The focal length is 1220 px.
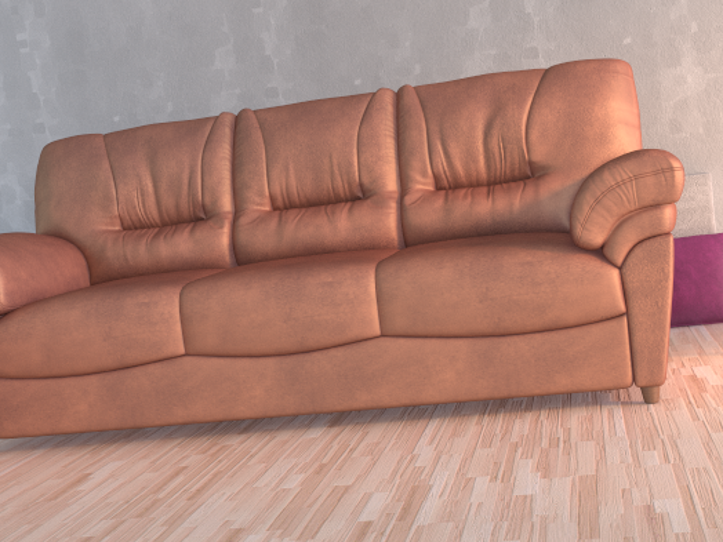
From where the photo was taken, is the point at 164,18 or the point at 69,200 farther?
the point at 164,18

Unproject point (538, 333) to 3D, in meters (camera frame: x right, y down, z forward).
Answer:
(0.46, 0.16, 3.25)

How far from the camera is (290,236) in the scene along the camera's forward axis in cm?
392

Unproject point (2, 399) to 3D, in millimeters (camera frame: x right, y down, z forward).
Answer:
(-1057, 377, 3520)

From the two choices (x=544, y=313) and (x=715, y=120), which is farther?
(x=715, y=120)

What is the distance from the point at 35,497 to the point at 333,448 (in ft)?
2.49

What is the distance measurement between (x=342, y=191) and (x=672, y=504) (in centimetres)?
194

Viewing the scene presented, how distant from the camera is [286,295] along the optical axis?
333cm

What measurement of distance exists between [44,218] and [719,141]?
2549mm

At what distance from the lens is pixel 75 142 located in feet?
14.0

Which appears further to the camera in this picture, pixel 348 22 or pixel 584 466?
pixel 348 22

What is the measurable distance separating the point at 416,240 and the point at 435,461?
3.79 feet

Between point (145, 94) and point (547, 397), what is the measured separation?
2.48 metres

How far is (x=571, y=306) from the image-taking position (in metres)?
3.20

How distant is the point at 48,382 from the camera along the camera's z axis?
11.5 feet

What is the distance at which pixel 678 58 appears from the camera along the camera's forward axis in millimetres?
4805

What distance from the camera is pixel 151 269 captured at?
4.02 metres

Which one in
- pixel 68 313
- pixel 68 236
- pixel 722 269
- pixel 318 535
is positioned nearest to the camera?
pixel 318 535

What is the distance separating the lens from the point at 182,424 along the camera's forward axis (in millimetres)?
3441

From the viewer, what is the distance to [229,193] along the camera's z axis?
4.08 m

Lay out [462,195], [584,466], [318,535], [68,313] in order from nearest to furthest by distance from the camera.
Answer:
[318,535] → [584,466] → [68,313] → [462,195]

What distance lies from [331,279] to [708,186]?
193 centimetres

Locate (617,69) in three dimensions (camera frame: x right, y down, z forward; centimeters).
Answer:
(80, -63, 397)
